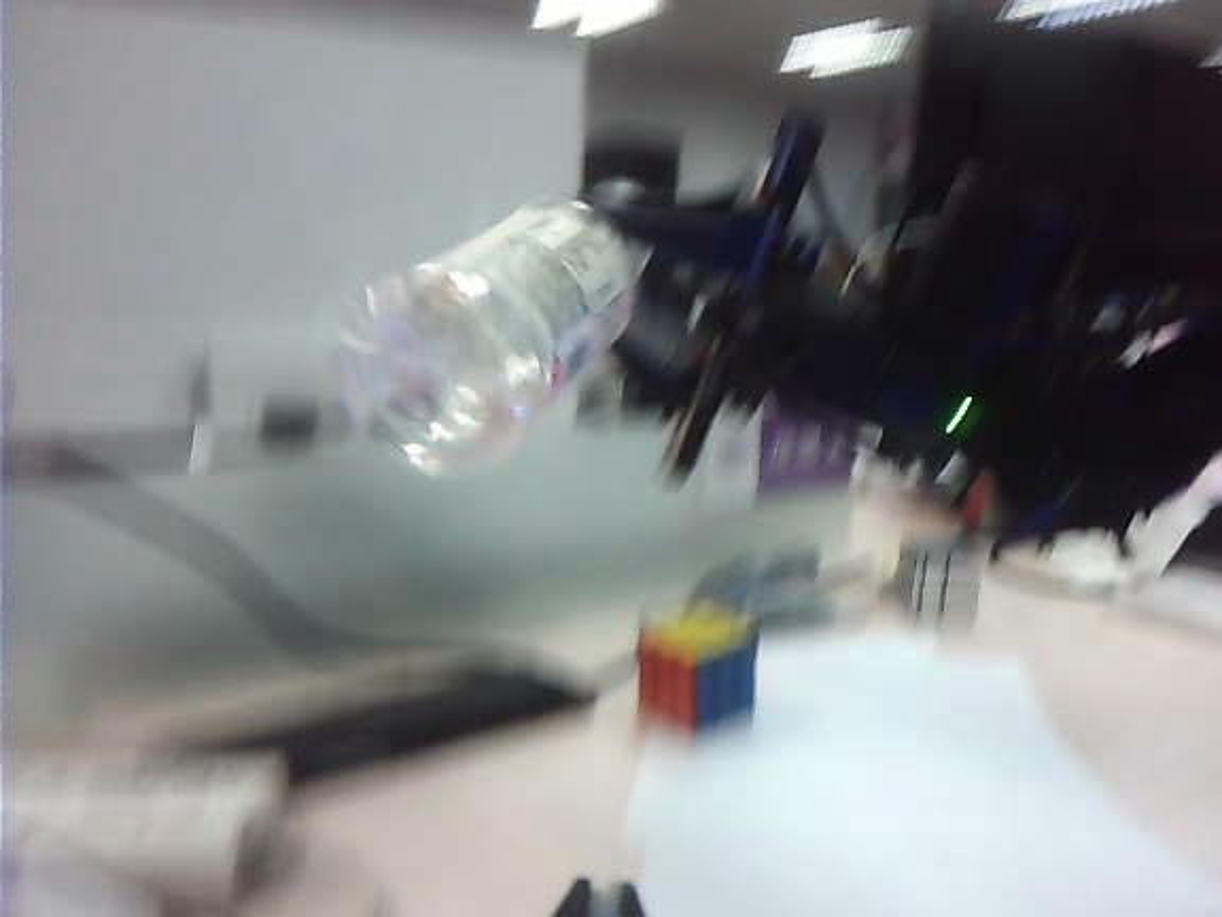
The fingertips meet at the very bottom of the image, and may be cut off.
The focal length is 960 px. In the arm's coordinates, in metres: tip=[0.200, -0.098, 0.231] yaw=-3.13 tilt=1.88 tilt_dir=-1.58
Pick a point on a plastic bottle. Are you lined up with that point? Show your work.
Plastic bottle: pixel (469, 340)
Going straight down, the gripper lands: below the picture
Offset right in the picture ≈ -0.064 m
Offset up in the picture ≈ 0.236 m
Picture right, in the arm's axes = (cos(yaw), sin(yaw)) = (cos(-3.13), sin(-3.13)) = (-1.000, -0.012)
Picture up, in the arm's axes = (-sin(yaw), cos(yaw)) = (0.012, -1.000)
Move = offset right · picture right + offset up · picture up = -0.064 · (-1.000, -0.012) + 0.236 · (0.012, -1.000) = (0.067, -0.235) m
New position = tip + move = (0.200, -0.098) + (0.067, -0.235) = (0.267, -0.333) m
Length of the move = √(0.067² + (-0.235)²) = 0.244 m
Lined up (within 0.02 m)? 0.244 ≥ 0.02, so no
